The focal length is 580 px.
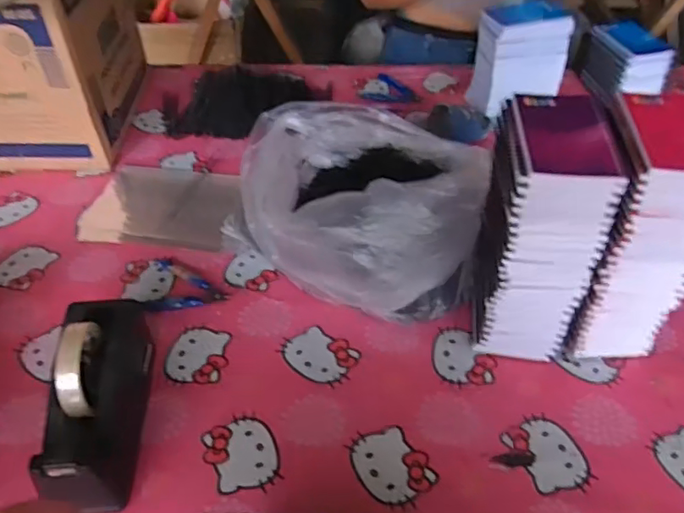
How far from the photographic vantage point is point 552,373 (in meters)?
0.695

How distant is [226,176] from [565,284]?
58.5 cm

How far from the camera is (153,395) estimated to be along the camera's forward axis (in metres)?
0.672

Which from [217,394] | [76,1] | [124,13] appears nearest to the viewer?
[217,394]

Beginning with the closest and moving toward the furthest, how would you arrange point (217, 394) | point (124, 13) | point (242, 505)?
point (242, 505) → point (217, 394) → point (124, 13)

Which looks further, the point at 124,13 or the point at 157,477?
the point at 124,13

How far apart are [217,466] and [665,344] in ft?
1.829

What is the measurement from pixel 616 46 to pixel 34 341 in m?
1.094

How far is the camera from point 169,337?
2.399 feet

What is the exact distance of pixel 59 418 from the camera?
0.571m

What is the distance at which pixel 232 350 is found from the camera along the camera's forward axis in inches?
28.50

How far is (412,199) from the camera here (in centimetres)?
64.5

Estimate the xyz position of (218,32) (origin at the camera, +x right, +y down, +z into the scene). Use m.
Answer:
(-0.508, -0.923, 2.405)

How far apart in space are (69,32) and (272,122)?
12.53 inches

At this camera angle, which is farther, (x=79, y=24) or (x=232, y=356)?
(x=79, y=24)

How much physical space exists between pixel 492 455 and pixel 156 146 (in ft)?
2.523

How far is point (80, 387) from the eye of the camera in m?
0.566

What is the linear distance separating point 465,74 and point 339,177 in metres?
0.513

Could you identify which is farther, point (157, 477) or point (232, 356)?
point (232, 356)

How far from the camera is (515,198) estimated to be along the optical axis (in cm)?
52.8

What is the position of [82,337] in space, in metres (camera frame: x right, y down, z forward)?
(-0.259, 0.081, 0.581)

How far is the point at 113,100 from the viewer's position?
101.7cm

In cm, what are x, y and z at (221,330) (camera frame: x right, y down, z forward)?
(-15.4, 9.4, 74.3)
